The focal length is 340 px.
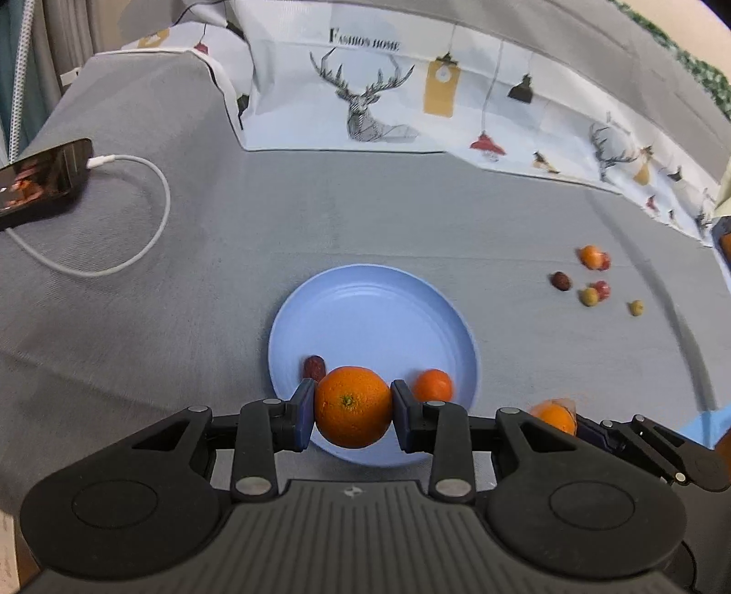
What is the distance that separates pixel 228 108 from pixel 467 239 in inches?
14.55

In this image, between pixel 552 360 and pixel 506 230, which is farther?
pixel 506 230

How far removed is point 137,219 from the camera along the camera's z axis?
0.201 meters

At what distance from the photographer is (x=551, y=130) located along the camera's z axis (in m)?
0.566

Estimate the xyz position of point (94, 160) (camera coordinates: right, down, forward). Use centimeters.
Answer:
(-18.8, -10.4, 17.4)

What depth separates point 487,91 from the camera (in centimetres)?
51.6

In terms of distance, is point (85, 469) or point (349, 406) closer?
point (85, 469)

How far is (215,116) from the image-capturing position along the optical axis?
0.345 m

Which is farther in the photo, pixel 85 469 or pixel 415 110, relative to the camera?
pixel 415 110

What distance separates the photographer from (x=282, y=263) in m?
0.350

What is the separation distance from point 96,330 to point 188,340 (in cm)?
8.6

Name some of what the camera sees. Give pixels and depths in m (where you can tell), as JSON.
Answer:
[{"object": "small mandarin", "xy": [432, 385], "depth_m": 0.286}, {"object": "light blue plate", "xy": [374, 315], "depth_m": 0.333}, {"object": "phone", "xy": [41, 180]}, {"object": "red date", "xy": [315, 368], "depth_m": 0.282}, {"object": "deer-print cloth", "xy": [365, 105], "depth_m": 0.515}, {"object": "white cable", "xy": [166, 204]}]

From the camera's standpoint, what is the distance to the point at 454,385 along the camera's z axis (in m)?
0.307

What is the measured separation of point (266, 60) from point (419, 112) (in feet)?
0.939

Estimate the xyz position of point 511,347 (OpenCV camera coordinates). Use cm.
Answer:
(17.5, 4.7, 35.2)

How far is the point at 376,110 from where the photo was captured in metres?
0.521

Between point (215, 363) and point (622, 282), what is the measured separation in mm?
613

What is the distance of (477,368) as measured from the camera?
30.6cm
